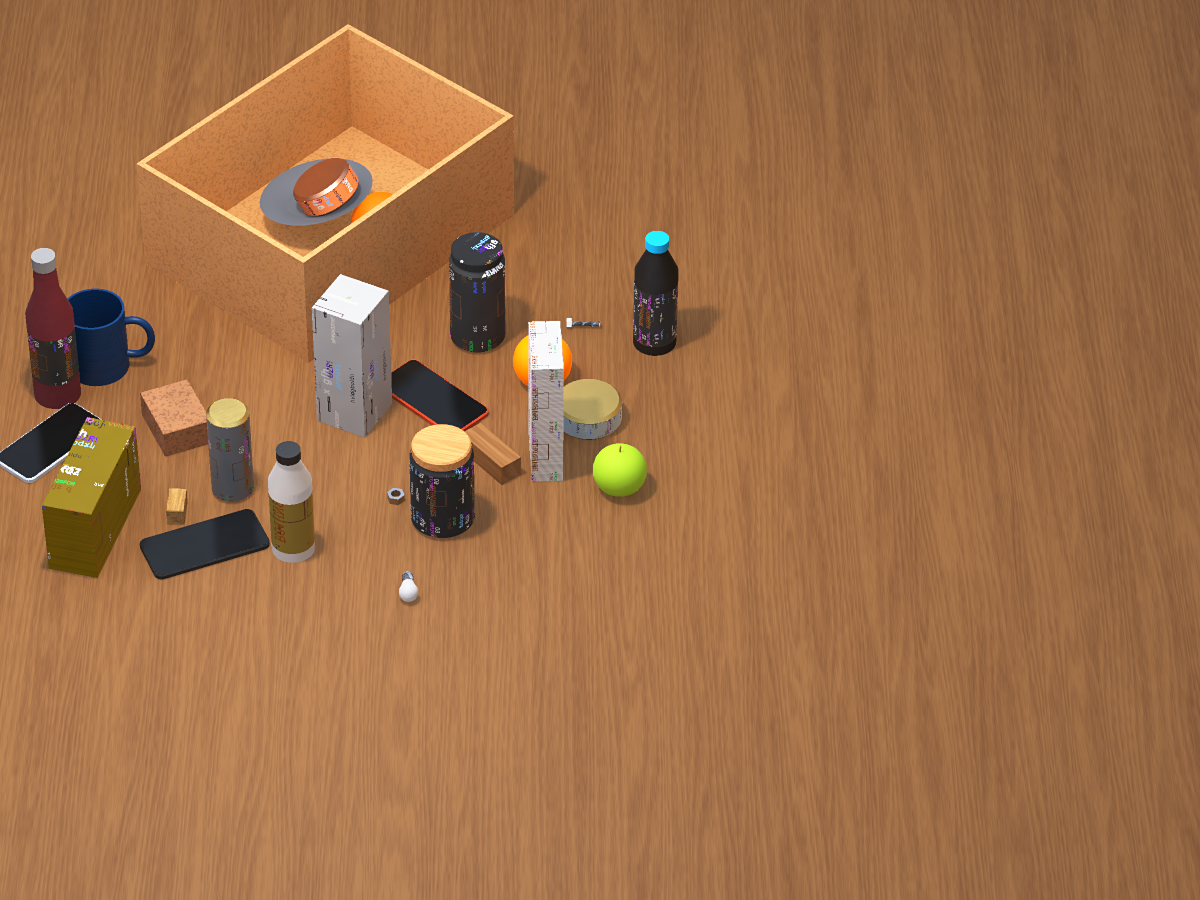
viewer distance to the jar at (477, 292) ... 17 ft.
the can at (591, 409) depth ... 17 ft.
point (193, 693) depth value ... 16 ft.
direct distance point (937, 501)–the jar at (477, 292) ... 2 ft.
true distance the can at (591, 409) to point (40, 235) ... 3 ft.
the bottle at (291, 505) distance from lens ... 16 ft.
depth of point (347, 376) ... 17 ft.
